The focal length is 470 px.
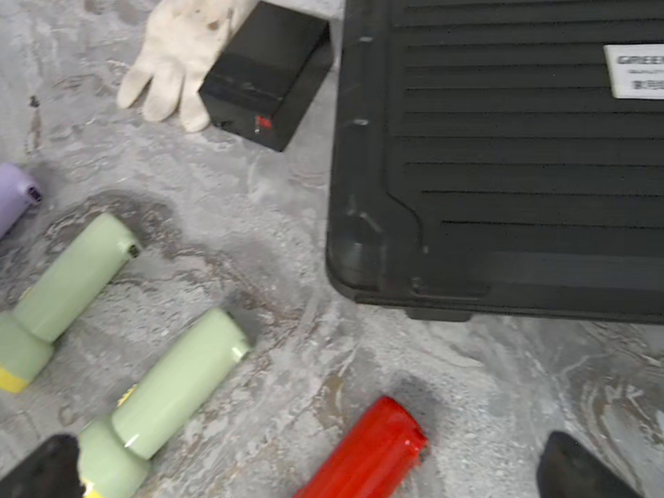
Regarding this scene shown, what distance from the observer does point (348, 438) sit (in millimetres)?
274

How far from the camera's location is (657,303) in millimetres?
254

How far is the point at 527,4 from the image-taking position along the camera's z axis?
12.24 inches

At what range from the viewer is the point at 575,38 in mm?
295

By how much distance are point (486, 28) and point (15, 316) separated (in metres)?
0.362

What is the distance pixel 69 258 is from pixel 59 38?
263 millimetres

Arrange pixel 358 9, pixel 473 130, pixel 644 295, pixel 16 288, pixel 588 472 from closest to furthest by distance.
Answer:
pixel 588 472, pixel 644 295, pixel 473 130, pixel 358 9, pixel 16 288

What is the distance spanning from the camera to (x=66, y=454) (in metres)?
0.090

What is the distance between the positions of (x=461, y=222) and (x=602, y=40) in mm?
152

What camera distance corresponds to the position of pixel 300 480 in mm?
294

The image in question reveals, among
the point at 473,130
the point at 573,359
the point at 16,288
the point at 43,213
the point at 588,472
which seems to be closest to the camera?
the point at 588,472

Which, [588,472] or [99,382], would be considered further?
[99,382]

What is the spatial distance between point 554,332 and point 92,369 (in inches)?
12.15

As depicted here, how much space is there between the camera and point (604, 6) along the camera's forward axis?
0.993 feet

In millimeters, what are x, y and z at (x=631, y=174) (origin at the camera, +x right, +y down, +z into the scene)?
(162, -39, 260)

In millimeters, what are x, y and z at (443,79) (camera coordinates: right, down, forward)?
(70, -102, 293)

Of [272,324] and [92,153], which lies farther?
[92,153]

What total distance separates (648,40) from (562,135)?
9.0 centimetres

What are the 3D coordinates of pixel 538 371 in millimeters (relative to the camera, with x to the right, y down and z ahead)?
(125, 68, 303)

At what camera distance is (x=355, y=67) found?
0.306 metres

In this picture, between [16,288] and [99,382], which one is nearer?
[99,382]

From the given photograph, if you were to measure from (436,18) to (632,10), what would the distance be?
0.123 metres

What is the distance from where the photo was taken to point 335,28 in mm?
418
